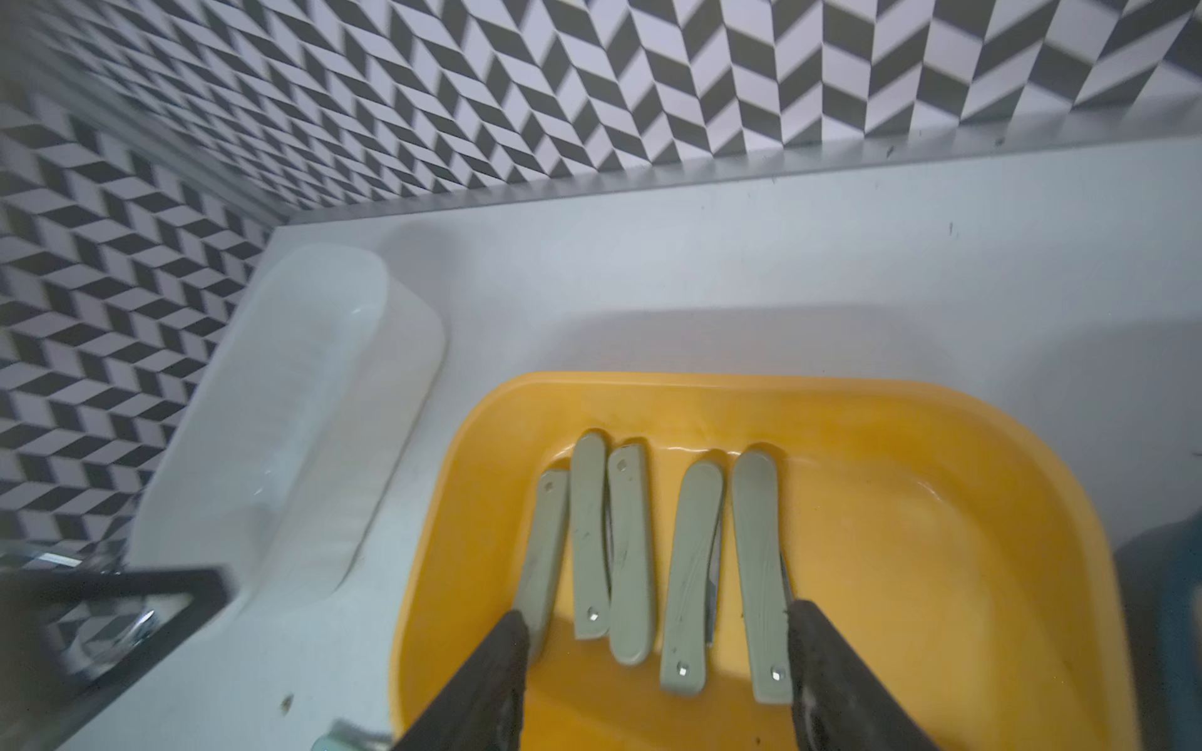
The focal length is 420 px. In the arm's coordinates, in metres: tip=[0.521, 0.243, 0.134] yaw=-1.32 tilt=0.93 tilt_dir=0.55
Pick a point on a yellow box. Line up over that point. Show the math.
Yellow box: at (945, 546)
Where the gripper would land: (713, 603)
Error right in the picture ≈ 0.093 m
Error up in the picture ≈ 0.022 m
Picture right, in the arm's axes = (cos(yaw), sin(yaw)) = (cos(-1.32), sin(-1.32)) = (0.248, -0.969)
Picture up, in the arm's axes = (-sin(yaw), cos(yaw)) = (0.969, 0.248)
Move = error right × picture right + error up × picture up = 0.093 × (0.248, -0.969) + 0.022 × (0.969, 0.248) = (0.044, -0.085) m
Target = tip + move = (0.521, 0.243) + (0.044, -0.085) = (0.565, 0.158) m
Distance to move = √(0.044² + (-0.085)²) = 0.096 m
Lined up before the move (within 0.02 m)? 0.096 ≥ 0.02, so no
